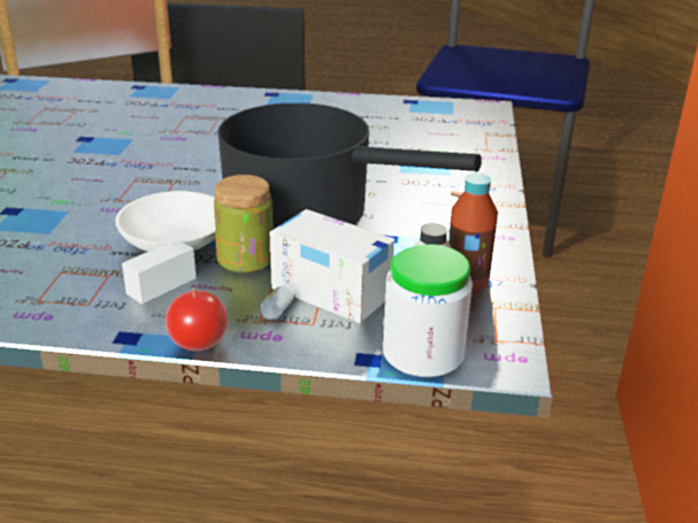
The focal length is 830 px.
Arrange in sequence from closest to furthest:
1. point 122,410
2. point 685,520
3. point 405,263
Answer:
point 405,263 < point 685,520 < point 122,410

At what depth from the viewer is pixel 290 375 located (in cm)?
83.9

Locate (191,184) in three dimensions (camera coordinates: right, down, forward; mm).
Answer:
(-230, -113, 1205)

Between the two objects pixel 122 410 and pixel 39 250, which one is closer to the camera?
pixel 39 250

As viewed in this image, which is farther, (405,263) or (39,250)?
(39,250)

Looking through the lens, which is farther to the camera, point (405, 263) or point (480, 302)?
point (480, 302)

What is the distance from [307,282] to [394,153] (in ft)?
0.658

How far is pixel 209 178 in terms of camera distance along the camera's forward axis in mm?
1223

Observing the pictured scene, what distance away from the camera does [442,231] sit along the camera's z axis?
885 mm

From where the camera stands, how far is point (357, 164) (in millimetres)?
1059

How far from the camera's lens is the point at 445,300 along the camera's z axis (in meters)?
0.784

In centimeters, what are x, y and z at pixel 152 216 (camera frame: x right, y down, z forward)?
(-25.9, -5.9, 108.6)

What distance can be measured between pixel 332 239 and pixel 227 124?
0.296 m

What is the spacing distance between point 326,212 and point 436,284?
1.028ft

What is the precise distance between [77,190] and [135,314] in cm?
34.6

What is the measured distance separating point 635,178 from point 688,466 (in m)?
1.660

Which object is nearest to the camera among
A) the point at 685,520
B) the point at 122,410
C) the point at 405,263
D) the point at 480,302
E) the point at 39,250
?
the point at 405,263

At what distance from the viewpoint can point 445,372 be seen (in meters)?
0.829

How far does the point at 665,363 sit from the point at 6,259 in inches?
43.88

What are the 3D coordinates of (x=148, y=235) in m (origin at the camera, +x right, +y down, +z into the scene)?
(-0.259, -0.034, 1.065)

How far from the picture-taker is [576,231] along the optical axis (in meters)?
2.487

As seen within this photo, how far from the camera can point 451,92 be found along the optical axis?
2.189 m

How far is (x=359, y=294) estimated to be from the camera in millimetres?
893
